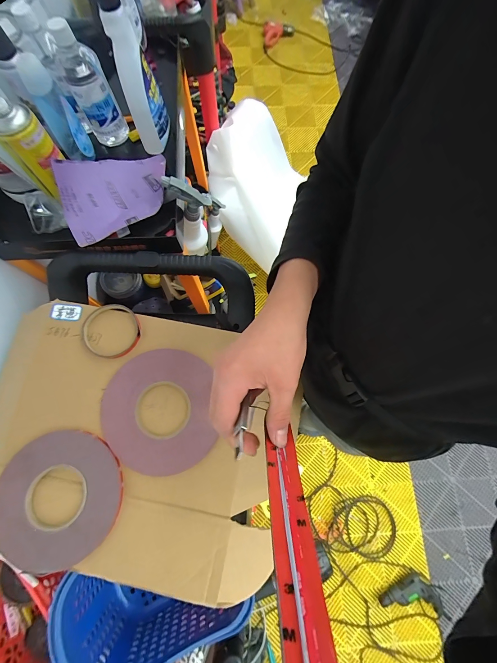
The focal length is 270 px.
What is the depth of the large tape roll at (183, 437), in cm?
41.1
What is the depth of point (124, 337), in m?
0.441
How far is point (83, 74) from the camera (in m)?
0.444
